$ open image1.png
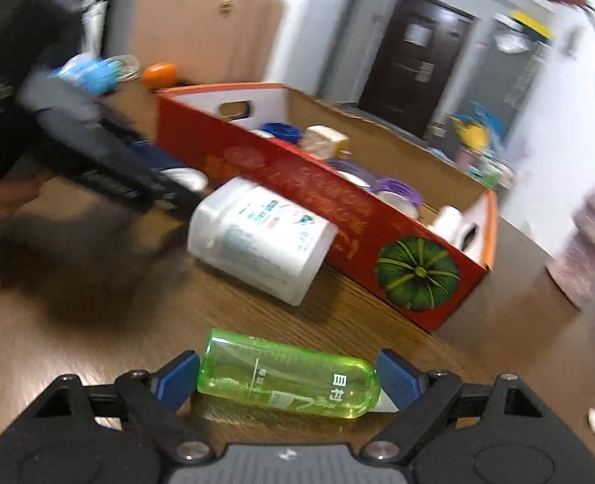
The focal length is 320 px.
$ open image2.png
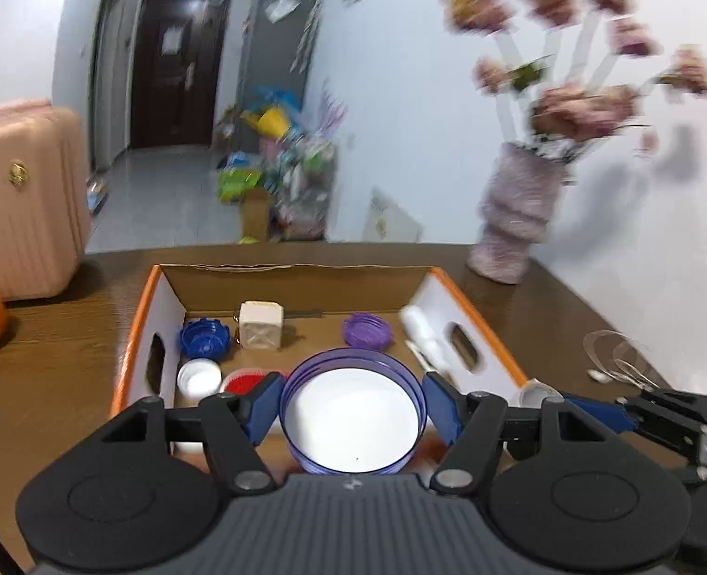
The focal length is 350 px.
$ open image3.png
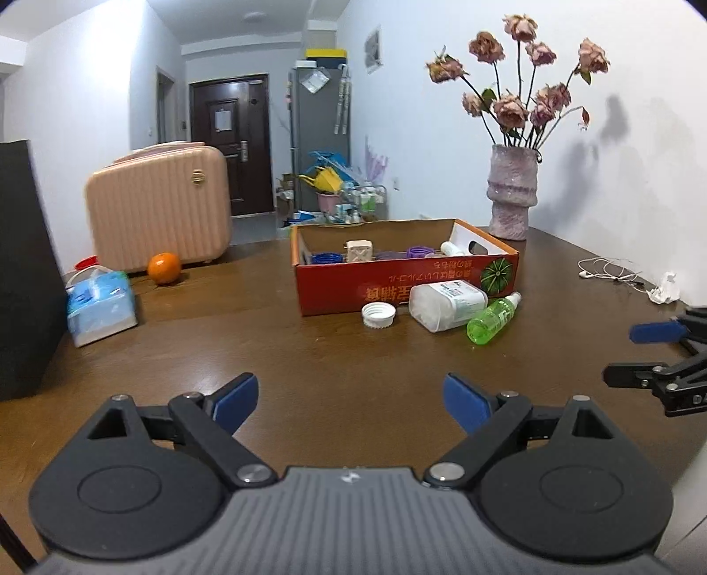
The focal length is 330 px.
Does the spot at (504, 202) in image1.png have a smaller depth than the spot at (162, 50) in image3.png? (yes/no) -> yes
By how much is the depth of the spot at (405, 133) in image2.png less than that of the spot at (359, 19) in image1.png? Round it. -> 1.9 m
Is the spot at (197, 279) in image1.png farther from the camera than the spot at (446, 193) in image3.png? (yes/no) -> no
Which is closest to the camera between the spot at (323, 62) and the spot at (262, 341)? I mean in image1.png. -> the spot at (262, 341)
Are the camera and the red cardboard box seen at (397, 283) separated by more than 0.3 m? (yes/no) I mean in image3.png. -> yes
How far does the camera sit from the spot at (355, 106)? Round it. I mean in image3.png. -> about 2.6 m
